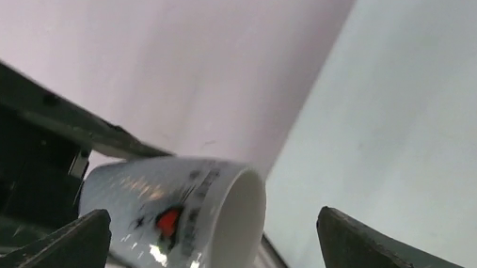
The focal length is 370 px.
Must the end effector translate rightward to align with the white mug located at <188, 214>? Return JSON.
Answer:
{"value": false}
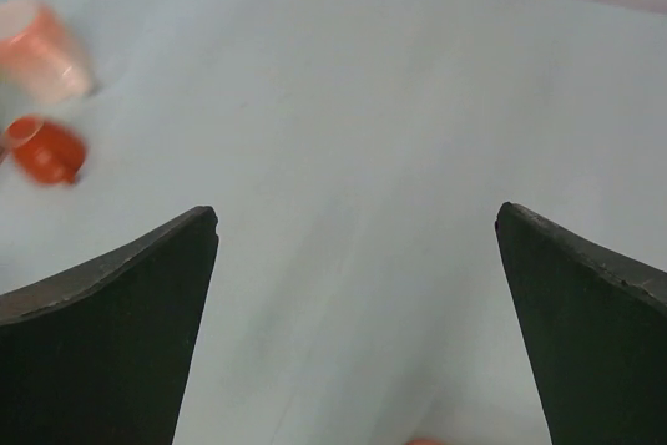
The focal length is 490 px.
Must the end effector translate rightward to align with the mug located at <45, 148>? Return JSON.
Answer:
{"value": false}
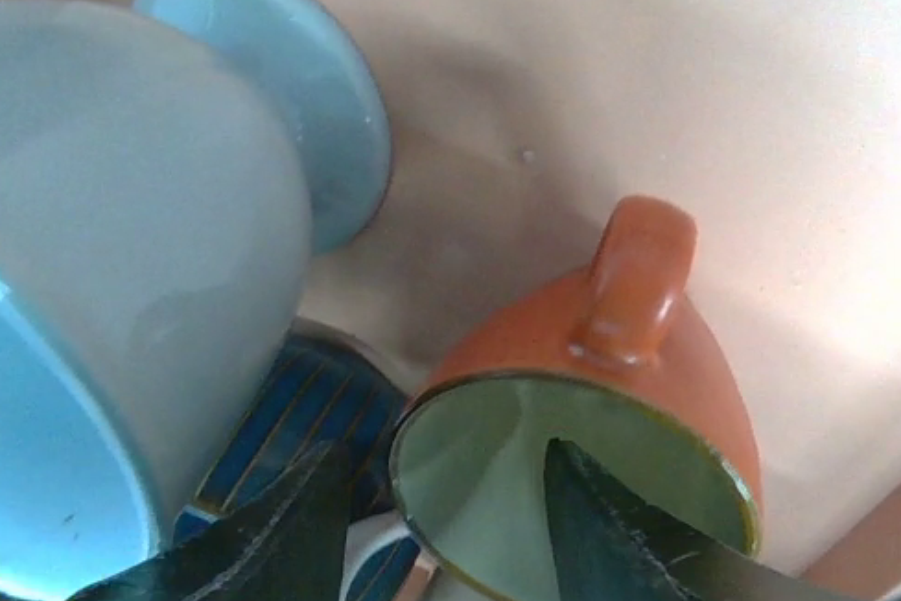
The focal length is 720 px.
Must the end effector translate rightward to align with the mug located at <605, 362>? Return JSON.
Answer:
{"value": true}
